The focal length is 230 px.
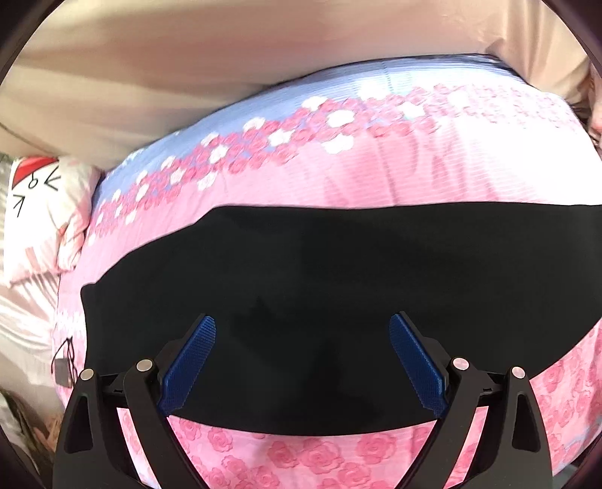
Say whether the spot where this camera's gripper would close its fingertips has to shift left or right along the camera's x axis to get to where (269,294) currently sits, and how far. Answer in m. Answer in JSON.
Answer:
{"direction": "left", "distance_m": 0.030}

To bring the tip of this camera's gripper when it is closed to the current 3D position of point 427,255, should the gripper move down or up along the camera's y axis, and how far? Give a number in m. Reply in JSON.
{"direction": "up", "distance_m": 0.032}

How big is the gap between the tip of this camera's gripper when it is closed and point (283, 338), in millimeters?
76

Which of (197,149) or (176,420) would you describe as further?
(197,149)

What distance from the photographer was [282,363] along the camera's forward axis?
185mm

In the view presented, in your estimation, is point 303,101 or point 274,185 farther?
point 303,101

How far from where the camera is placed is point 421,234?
192 mm

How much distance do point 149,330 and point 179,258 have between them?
10.4cm

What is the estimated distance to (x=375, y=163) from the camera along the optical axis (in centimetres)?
24.3

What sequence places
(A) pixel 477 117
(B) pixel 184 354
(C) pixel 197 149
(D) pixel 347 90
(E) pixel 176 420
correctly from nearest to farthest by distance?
(B) pixel 184 354, (E) pixel 176 420, (A) pixel 477 117, (D) pixel 347 90, (C) pixel 197 149

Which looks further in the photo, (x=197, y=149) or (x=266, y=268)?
(x=197, y=149)

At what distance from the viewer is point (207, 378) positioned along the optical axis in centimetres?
19.8

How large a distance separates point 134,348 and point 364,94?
50.0 cm

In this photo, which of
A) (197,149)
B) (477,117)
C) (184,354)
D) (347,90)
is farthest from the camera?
(197,149)

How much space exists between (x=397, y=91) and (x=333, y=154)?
0.17 m

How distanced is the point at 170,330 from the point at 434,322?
0.27 meters

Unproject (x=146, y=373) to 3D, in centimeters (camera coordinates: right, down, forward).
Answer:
(-5.5, 4.2, 6.0)

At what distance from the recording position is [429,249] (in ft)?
0.60

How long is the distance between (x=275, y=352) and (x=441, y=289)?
152 mm

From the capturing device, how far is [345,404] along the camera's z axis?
158 mm

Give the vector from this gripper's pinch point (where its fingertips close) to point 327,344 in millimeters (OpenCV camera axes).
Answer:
(21, 41, 51)

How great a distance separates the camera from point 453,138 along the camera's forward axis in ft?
0.73

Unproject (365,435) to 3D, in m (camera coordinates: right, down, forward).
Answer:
(0.053, 0.155, 0.147)

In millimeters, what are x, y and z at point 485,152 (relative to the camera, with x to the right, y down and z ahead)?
(227, -123, 202)

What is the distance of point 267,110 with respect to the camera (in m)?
0.35

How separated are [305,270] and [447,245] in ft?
0.44

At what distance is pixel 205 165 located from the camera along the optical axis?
1.108 ft
